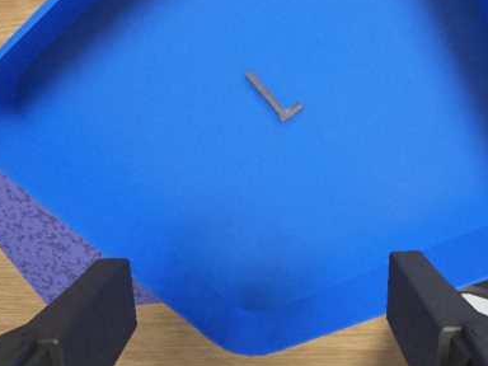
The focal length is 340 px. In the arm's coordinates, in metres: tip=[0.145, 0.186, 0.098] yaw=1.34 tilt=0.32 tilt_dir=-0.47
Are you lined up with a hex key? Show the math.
Hex key: pixel (272, 99)
Spot straight below the gripper: (285, 121)
Gap right in the image: about -0.007 m
Gap up in the image: about 0.017 m
Image right, in the arm's axes = (cos(yaw), sin(yaw)) = (cos(1.34), sin(1.34)) = (0.229, 0.973)
Image up, in the arm's axes = (-sin(yaw), cos(yaw)) = (-0.973, 0.229)
Move = gap right * image right + gap up * image up = -0.007 * (0.229, 0.973) + 0.017 * (-0.973, 0.229) = (-0.018, -0.003) m
New position = tip + move = (0.145, 0.186) + (-0.018, -0.003) = (0.127, 0.183) m
Length of the move = sqrt((-0.018)^2 + (-0.003)^2) = 0.018 m
Lined up (within 0.02 m)? 0.018 < 0.02, so yes
